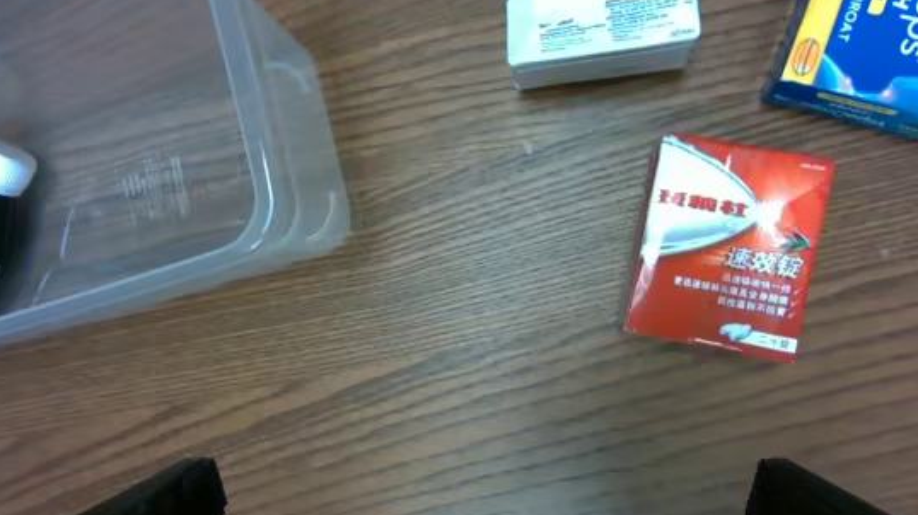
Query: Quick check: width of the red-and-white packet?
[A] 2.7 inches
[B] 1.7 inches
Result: A
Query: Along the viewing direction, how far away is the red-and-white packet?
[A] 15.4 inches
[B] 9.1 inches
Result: B
